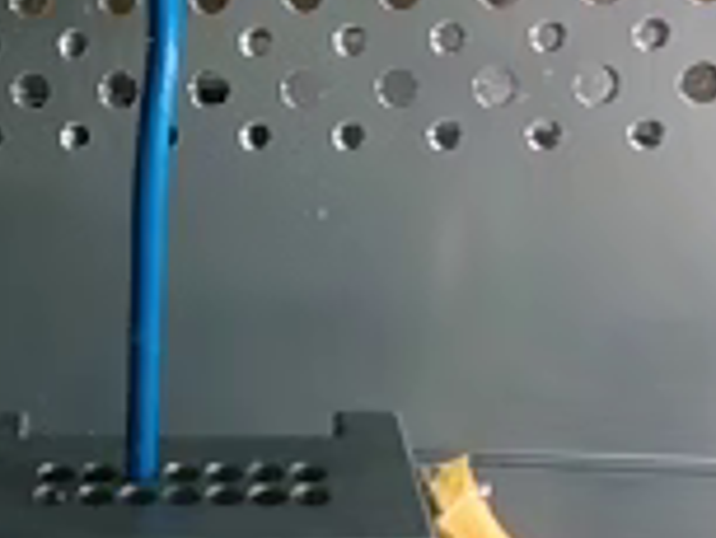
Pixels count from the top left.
Q1. How much extra distance from the camera does the surface at 493,95 have compared with the surface at 334,493 (cm)?
A1. 17 centimeters

Q2. What's the range from the camera to the table seen at 680,283 (cm)?
A2. 31 centimeters

Q3. how far behind the surface at 175,521, depth-wise, is the surface at 358,250 (cm)?
A3. 18 centimeters

